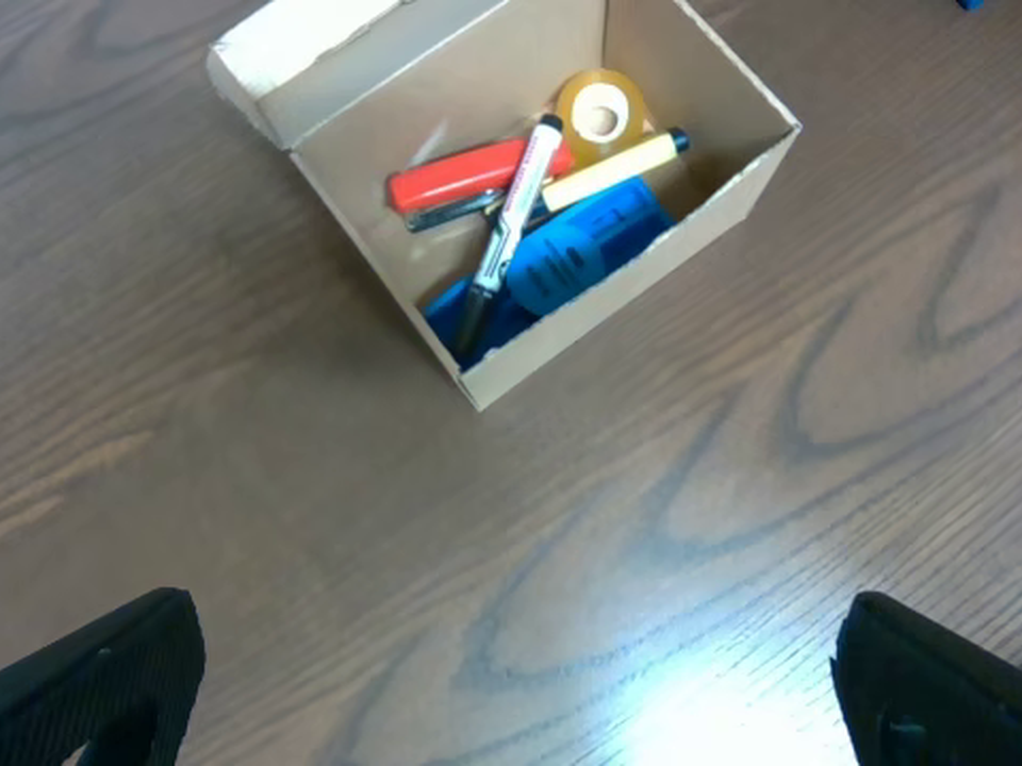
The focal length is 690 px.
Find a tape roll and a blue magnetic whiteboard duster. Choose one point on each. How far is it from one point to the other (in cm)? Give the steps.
Tape roll: at (603, 109), depth ≈ 40.2 cm
Blue magnetic whiteboard duster: at (614, 224), depth ≈ 37.7 cm
Offset across the image ≈ 7.3 cm
Depth offset = 40.2 − 37.7 = 2.5 cm
Total distance = √(offset across the image² + depth offset²) = √(7.3² + 2.5²) = 7.7 cm
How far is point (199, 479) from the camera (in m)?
0.388
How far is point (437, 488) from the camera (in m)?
0.379
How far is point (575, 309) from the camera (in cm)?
31.9
